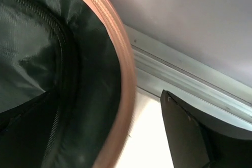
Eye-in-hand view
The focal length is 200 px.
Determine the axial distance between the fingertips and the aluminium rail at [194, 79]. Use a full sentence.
Only counting the approach direction, the aluminium rail at [194, 79] is forward of the fingertip plane by 55 millimetres.
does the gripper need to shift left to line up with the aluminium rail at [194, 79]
no
